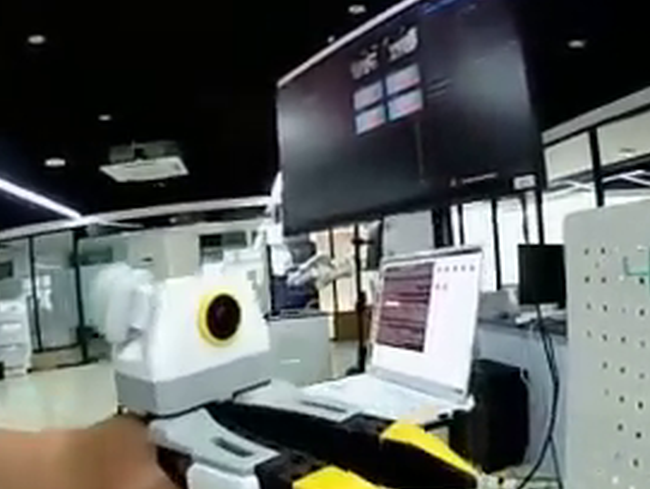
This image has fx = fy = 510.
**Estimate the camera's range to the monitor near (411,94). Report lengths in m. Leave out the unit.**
0.751

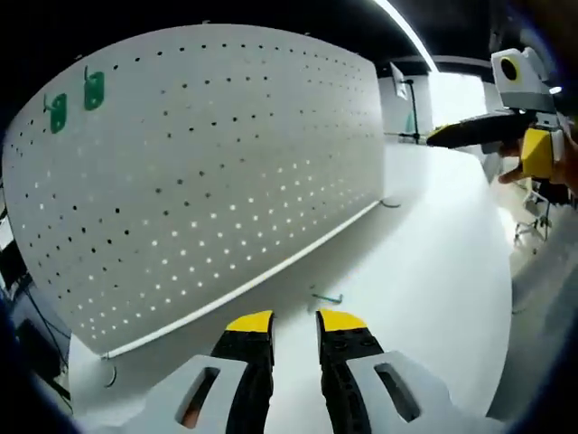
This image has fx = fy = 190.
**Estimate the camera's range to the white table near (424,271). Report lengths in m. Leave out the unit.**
0.233

